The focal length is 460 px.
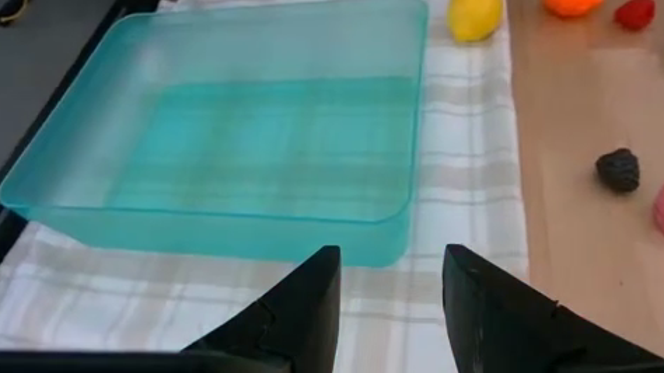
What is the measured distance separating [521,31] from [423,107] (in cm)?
12.1

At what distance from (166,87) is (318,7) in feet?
0.54

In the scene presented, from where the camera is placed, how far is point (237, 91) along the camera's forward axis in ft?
1.29

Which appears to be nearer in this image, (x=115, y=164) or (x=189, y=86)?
(x=115, y=164)

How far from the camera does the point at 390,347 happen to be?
24.8 cm

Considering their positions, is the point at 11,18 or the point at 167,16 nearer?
the point at 167,16

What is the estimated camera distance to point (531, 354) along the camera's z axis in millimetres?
61

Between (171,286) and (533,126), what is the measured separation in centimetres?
27.0

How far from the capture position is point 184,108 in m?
0.40

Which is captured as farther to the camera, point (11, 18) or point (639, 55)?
point (11, 18)

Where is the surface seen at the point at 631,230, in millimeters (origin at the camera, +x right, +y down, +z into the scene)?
(177, 26, 258)

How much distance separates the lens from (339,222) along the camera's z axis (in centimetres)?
22.8

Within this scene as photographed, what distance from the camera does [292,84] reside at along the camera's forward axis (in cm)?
38.6

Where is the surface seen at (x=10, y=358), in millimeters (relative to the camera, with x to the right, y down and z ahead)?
(-26, 14, 37)

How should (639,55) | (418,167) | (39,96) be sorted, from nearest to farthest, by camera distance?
(418,167)
(639,55)
(39,96)

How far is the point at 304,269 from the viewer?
0.09m

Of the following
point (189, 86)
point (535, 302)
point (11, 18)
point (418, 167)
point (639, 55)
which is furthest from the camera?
point (11, 18)

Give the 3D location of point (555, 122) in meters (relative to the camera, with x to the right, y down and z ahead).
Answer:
(0.159, -0.045, 0.313)

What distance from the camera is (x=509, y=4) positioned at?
1.304 feet

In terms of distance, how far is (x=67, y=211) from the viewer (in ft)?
0.89

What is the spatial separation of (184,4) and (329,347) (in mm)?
486

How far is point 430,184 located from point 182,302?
0.579ft

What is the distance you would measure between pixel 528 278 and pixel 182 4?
435mm
